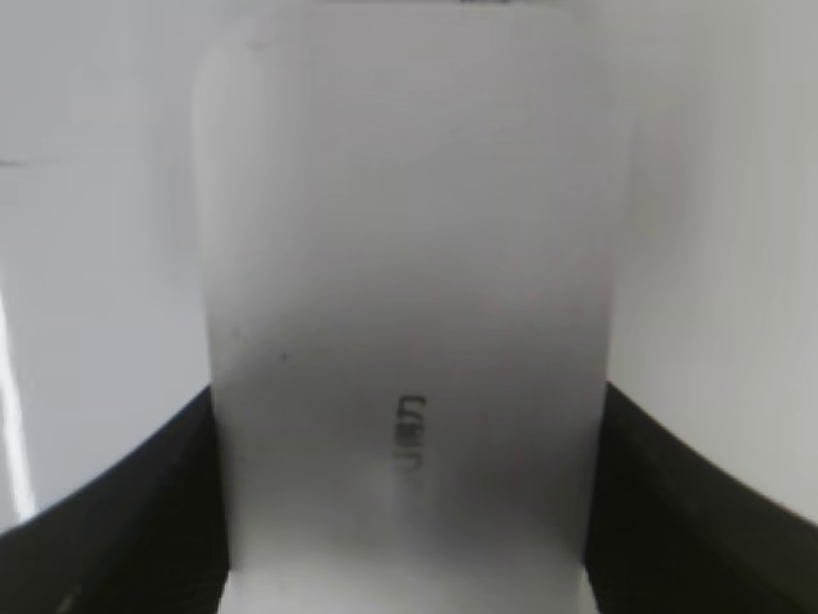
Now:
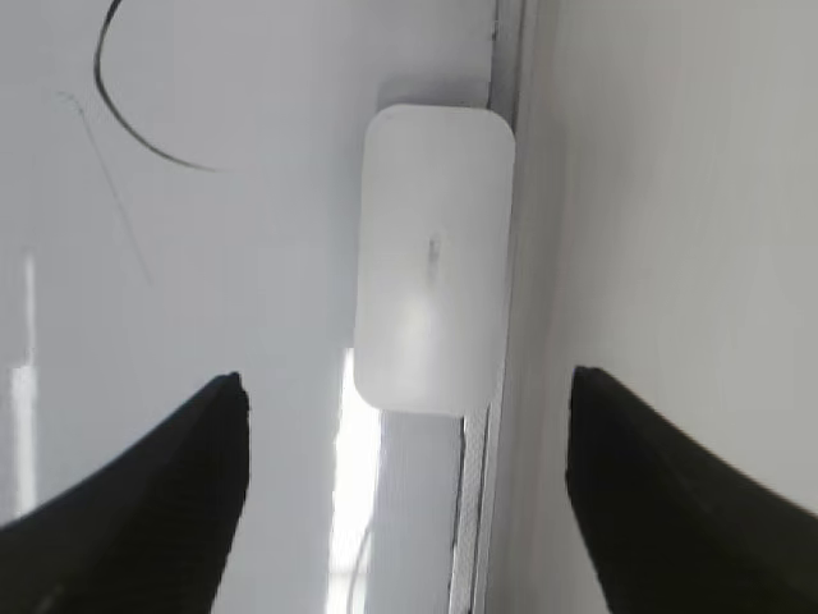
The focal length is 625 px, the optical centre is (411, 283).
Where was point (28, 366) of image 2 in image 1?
out of view
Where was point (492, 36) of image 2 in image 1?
out of view
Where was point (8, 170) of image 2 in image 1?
out of view
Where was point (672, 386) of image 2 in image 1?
[768, 436]
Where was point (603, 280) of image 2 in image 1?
[657, 289]
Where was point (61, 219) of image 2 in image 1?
out of view
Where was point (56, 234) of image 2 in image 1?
out of view
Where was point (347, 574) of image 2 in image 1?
out of view
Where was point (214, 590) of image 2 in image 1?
on the gripper
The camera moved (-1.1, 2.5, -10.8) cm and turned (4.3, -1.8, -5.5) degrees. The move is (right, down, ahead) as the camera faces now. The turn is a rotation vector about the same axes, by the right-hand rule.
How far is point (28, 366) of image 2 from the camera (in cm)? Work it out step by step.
Match in image 1: out of view, so can't triangulate
Depth ~ 29.9 cm
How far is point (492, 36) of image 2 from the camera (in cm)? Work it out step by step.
Match in image 1: out of view, so can't triangulate
Depth ~ 27.9 cm
